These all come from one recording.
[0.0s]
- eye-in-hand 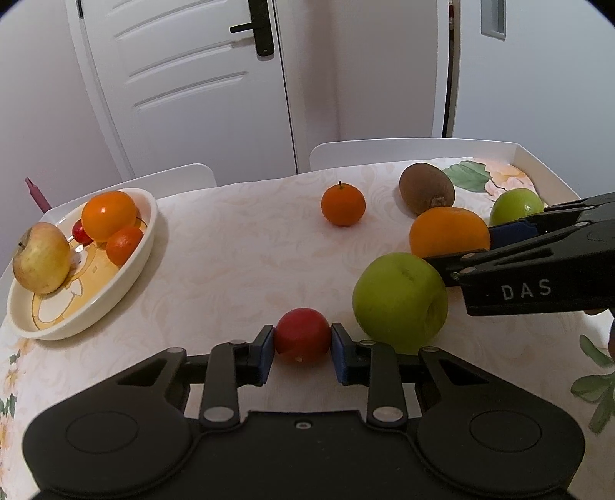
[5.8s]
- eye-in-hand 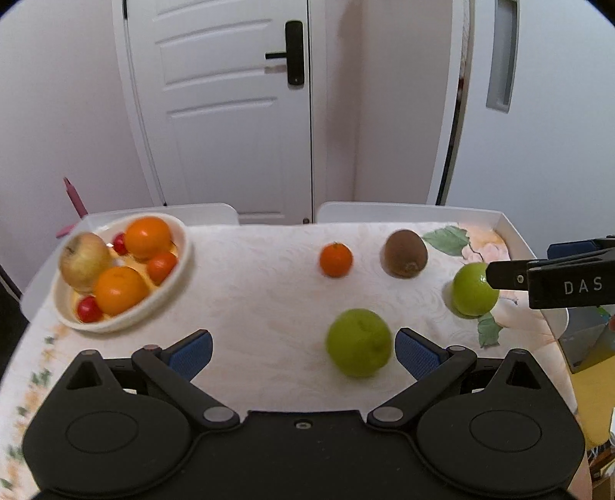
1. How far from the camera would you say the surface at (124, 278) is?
0.244 m.
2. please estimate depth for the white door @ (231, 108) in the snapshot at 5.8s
1.016 m.
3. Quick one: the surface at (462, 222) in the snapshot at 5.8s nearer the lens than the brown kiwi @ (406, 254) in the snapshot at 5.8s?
Nope.
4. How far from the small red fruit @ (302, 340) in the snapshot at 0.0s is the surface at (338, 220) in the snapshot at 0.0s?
0.121 m.
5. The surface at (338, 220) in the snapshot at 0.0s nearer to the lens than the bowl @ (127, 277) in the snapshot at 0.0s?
Nope.
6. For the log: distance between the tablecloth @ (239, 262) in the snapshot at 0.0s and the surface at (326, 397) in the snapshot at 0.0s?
0.124 m.
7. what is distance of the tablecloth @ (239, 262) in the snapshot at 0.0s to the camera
0.220 m.
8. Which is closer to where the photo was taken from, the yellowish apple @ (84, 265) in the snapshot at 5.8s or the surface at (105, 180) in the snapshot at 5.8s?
The yellowish apple @ (84, 265) in the snapshot at 5.8s.
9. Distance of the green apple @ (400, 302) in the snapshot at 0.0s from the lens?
0.129 m.
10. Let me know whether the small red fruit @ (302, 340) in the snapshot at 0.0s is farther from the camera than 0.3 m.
Nope.
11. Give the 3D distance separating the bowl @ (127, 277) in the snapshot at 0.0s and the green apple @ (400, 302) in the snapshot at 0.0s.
0.186 m.
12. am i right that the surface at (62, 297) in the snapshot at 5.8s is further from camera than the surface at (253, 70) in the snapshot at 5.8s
Nope.
